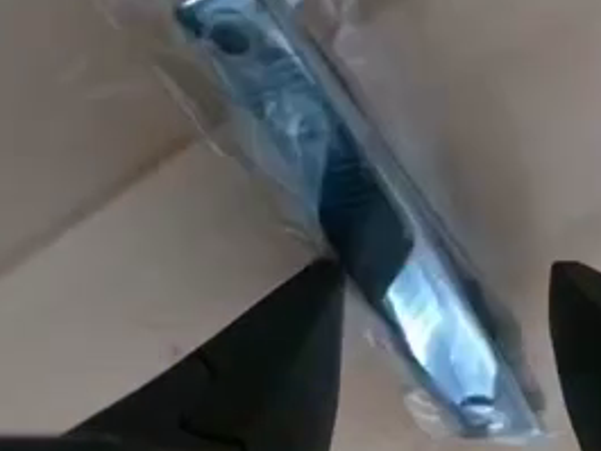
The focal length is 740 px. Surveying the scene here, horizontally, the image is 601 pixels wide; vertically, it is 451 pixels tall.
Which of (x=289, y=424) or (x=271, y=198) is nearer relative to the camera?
(x=289, y=424)

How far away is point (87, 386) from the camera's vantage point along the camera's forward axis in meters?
0.12

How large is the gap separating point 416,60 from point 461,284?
1.26 inches

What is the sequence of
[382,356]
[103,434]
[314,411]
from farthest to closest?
[382,356]
[314,411]
[103,434]

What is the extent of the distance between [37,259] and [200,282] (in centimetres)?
2.2

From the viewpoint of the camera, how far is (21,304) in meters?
0.11

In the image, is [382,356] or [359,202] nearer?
[359,202]

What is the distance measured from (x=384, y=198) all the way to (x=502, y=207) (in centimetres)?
2.3

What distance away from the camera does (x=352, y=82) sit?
91 mm

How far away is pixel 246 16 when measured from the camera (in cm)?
8.1

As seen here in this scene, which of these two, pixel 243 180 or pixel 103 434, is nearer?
pixel 103 434

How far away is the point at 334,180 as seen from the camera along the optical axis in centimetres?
9.2

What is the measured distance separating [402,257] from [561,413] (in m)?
0.06

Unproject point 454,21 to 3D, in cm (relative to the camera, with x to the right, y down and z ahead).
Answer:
(1.9, -2.5, 8.8)

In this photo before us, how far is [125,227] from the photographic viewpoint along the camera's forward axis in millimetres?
101

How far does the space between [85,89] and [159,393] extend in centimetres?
3.9

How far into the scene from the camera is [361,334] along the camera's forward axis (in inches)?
4.63

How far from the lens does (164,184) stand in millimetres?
98

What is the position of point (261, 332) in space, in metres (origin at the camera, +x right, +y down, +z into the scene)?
(-0.004, 0.012, 0.084)

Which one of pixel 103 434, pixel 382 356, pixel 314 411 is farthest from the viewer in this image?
pixel 382 356

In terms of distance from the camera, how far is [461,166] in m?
0.10

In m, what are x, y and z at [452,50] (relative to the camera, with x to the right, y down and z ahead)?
(0.019, -0.022, 0.091)
